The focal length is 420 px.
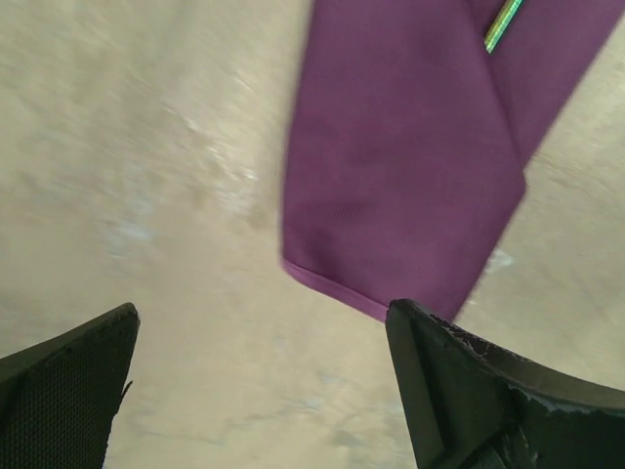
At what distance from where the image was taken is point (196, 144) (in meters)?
0.230

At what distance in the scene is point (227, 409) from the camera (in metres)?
0.292

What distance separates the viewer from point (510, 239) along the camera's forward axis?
0.212m

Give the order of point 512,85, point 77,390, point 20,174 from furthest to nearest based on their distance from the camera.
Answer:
point 20,174, point 512,85, point 77,390

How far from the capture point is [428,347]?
12.3 centimetres

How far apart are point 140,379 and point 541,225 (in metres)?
0.279

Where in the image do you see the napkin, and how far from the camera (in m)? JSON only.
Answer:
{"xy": [397, 147], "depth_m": 0.189}

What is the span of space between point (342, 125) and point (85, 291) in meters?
0.215

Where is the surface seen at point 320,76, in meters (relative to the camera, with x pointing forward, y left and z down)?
(0.188, -0.003, -0.070)

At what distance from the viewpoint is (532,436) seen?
0.236 feet

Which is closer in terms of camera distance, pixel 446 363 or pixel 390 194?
pixel 446 363

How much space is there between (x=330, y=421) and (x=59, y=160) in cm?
24.1

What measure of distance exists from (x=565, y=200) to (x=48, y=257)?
0.314m

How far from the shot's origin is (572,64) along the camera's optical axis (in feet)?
0.584

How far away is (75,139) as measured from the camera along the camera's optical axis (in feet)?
0.805

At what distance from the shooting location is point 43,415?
87 mm

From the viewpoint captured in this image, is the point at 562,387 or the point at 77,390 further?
the point at 77,390

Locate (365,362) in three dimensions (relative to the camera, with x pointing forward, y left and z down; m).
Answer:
(0.254, -0.032, 0.078)
